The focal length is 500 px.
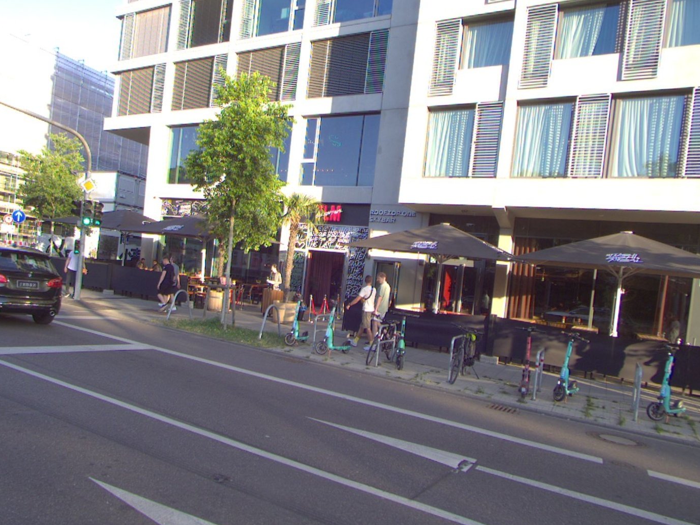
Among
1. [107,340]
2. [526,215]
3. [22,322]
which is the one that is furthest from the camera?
[526,215]

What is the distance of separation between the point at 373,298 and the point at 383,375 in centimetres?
312

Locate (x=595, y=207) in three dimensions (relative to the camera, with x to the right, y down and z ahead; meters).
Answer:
(7.09, -1.53, 15.37)

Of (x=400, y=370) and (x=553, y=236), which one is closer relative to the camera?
(x=400, y=370)

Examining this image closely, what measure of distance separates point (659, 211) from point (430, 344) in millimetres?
7384

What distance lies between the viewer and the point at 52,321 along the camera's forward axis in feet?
32.7

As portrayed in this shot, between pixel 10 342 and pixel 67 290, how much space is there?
1868 millimetres

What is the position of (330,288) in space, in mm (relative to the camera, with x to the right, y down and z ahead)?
(-939, 1161, 23106)

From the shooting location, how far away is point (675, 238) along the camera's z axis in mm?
16456

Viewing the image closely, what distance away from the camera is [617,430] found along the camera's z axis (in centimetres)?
808

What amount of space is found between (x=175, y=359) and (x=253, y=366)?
141cm

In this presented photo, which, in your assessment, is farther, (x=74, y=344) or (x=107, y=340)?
(x=107, y=340)

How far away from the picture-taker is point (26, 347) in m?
7.63

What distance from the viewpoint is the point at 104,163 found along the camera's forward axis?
59.5m

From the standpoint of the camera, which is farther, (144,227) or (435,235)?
(144,227)

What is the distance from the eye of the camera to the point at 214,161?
12.4 meters

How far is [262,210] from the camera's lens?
42.0ft

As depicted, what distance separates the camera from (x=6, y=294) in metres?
8.68

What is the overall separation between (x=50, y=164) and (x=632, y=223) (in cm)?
2533

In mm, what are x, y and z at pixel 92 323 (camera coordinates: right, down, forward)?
(-6349, 1432, 11895)

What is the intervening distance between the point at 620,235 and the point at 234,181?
10.2 meters

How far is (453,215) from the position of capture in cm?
1944

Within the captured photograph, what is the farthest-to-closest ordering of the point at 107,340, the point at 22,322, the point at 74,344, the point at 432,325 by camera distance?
the point at 432,325 → the point at 22,322 → the point at 107,340 → the point at 74,344
